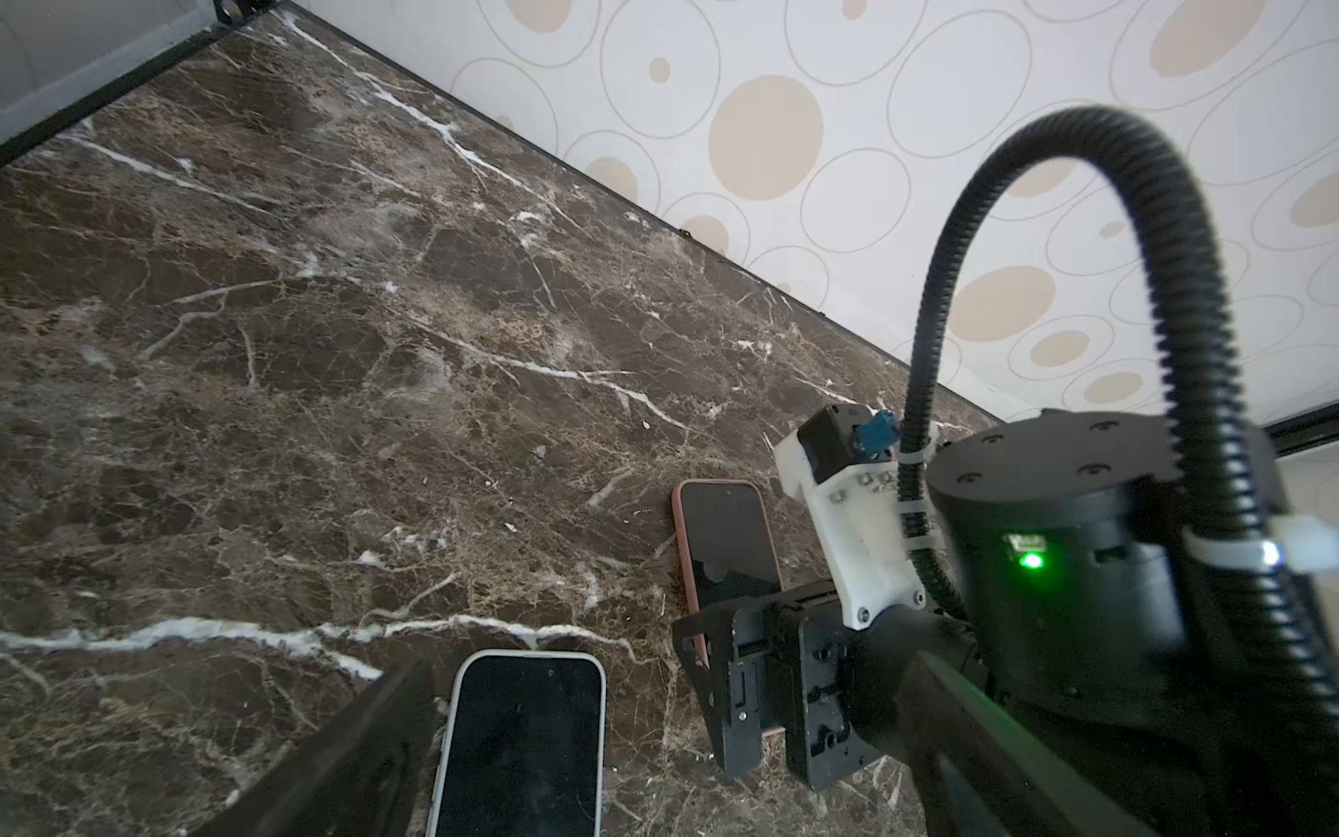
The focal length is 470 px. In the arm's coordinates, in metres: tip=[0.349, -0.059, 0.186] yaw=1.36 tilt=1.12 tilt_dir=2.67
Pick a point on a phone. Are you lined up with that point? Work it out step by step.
Phone: at (727, 556)
Where the gripper would land if it went straight down: (495, 720)
Offset right in the picture ≈ 0.140 m
Offset up in the picture ≈ 0.094 m
Picture right, in the arm's axes = (cos(yaw), sin(yaw)) = (cos(1.36), sin(1.36)) = (0.209, 0.978)
Picture up, in the arm's axes = (-sin(yaw), cos(yaw)) = (-0.978, 0.209)
Move = offset right * picture right + offset up * picture up = 0.140 * (0.209, 0.978) + 0.094 * (-0.978, 0.209) = (-0.063, 0.157) m
Goal = tip + move = (0.349, -0.059) + (-0.063, 0.157) = (0.286, 0.098) m
Length of the move = sqrt((-0.063)^2 + 0.157^2) = 0.169 m
Lined up (within 0.02 m)? 0.169 >= 0.02, so no
